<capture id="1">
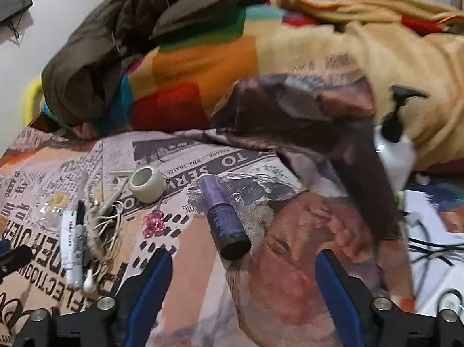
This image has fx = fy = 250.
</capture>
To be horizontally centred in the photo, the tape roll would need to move right.
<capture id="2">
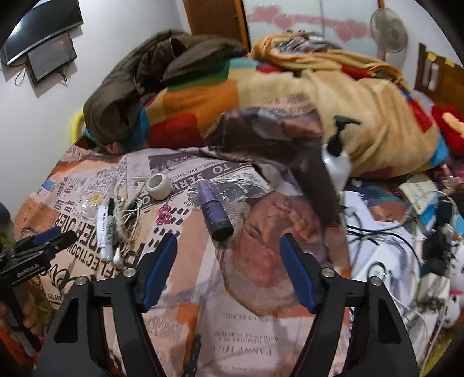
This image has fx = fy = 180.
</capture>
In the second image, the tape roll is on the left.
